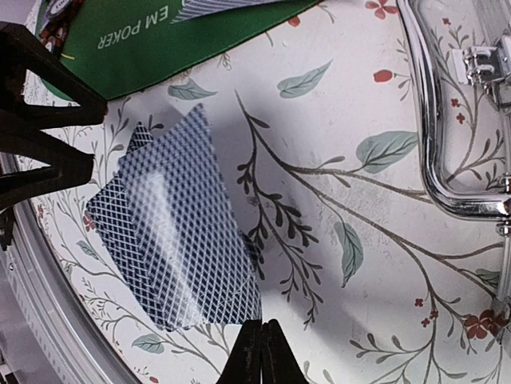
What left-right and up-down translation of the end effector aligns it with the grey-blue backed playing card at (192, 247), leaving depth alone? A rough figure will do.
3 centimetres to the left and 2 centimetres up.

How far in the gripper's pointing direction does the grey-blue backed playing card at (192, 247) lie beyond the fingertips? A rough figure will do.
About 2 centimetres.

